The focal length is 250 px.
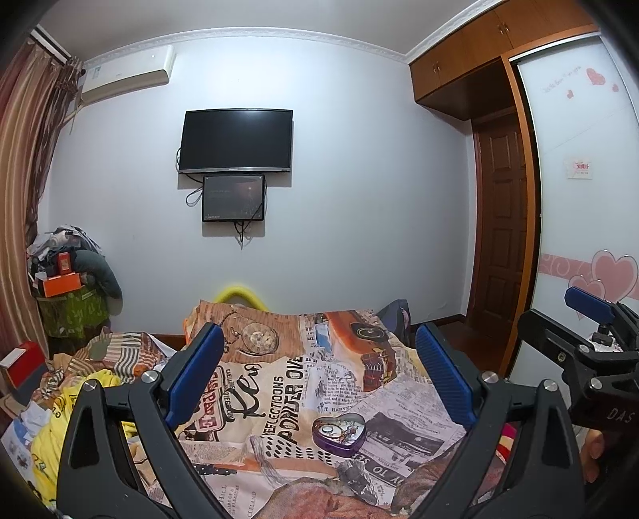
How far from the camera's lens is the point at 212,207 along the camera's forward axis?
1.36 m

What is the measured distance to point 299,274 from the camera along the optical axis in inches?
65.00

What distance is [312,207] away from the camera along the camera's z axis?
160.5cm

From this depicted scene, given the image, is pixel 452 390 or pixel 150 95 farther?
pixel 150 95

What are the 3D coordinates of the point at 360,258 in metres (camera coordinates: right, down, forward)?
(0.293, 0.011, 1.754)

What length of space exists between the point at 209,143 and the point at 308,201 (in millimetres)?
755

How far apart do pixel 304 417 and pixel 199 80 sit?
6.437 ft

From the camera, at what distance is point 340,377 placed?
0.56 m

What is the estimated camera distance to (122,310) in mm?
1319

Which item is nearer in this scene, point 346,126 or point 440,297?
point 346,126

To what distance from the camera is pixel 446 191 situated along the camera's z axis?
188.8 cm

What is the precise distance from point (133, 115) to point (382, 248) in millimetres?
2126

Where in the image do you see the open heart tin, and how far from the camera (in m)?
(340, 433), 0.362 m

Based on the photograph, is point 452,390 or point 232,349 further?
point 232,349

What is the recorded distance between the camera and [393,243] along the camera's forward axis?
71.22 inches

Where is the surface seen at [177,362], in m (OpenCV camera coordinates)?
(-0.058, 0.042, 0.080)

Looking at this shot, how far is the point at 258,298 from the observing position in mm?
1598

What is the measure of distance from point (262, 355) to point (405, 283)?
4.896 feet
